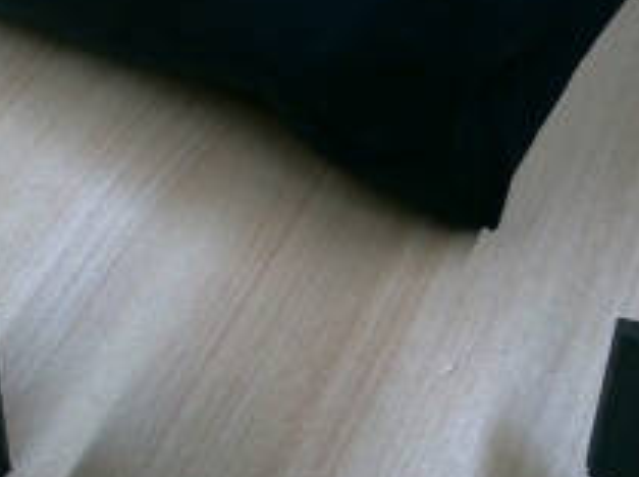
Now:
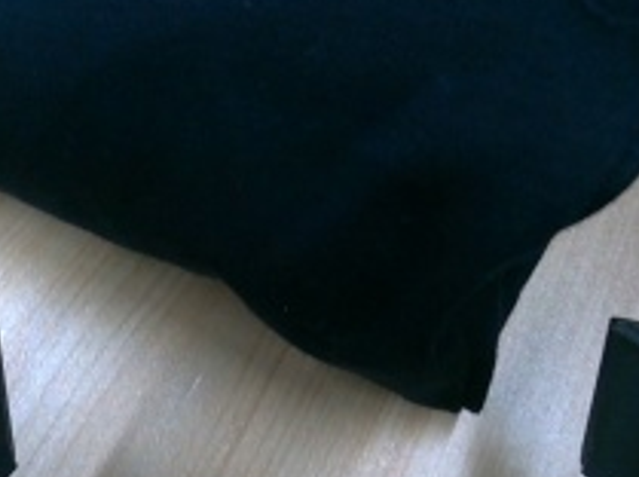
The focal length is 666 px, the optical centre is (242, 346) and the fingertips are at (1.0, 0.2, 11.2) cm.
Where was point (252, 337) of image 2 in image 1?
[288, 170]
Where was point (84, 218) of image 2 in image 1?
[136, 44]
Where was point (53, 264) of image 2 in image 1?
[96, 113]
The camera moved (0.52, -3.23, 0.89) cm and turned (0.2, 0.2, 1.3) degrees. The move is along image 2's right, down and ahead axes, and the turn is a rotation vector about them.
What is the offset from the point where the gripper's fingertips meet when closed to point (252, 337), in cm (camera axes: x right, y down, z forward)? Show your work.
Same point in image 1: (288, 170)
Lens distortion: small
Corrected for the turn = (288, 170) rotated by (-0.2, -0.2, -1.3) degrees = (282, 172)
Shift in y = 172 − 337 = -165 px
Pixels from centre = 172 − 346 = -174 px
Depth = (focal length × move down − pixels from centre × move ahead) ÷ shift = (666 × (-3.23) − (-174) × 0.89) ÷ (-165) = (-2151.18 − (-154.86)) ÷ (-165) = -1996.32 ÷ (-165) = 12.1 cm
Right of the camera = (x − centre x) × depth ÷ focal length = (252 − 242) × 12.1 ÷ 666 = 0.2 cm
Down from the camera = (y − centre y) × depth ÷ focal length = (337 − 346) × 12.1 ÷ 666 = -0.2 cm
Offset = (right, down, depth) − fingertips = (0.2, -0.2, 12.1) − (1.0, 0.2, 11.2) = (-0.8, -0.4, 0.9) cm
Between the fingers? maybe
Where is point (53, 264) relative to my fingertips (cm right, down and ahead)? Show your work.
Same point in image 1: (96, 113)
Lens distortion: small
Corrected for the turn = (96, 113) rotated by (-0.2, -0.2, -1.3) degrees = (89, 119)
Shift in y = 119 − 264 = -145 px
Pixels from centre = 119 − 346 = -227 px
Depth = (focal length × move down − pixels from centre × move ahead) ÷ shift = (666 × (-3.23) − (-227) × 0.89) ÷ (-145) = (-2151.18 − (-202.03)) ÷ (-145) = -1949.15 ÷ (-145) = 13.4 cm
Right of the camera = (x − centre x) × depth ÷ focal length = (53 − 242) × 13.4 ÷ 666 = -3.8 cm
Down from the camera = (y − centre y) × depth ÷ focal length = (264 − 346) × 13.4 ÷ 666 = -1.6 cm
Offset = (right, down, depth) − fingertips = (-3.8, -1.6, 13.4) − (1.0, 0.2, 11.2) = (-4.8, -1.8, 2.2) cm
Between the fingers? no
